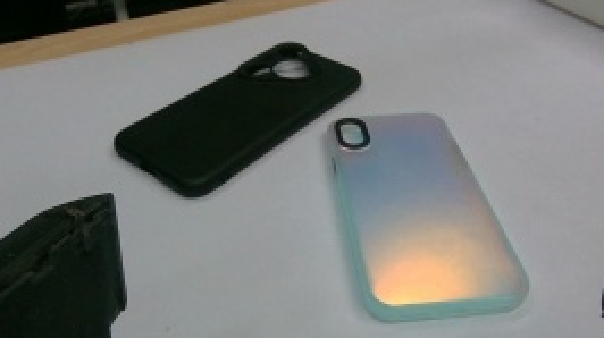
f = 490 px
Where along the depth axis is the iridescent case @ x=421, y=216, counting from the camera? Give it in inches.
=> 9.8 inches
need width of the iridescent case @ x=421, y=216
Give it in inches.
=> 3.1 inches
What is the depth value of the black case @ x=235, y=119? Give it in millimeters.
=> 307 millimeters
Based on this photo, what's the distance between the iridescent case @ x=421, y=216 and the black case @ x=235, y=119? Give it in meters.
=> 0.132 meters
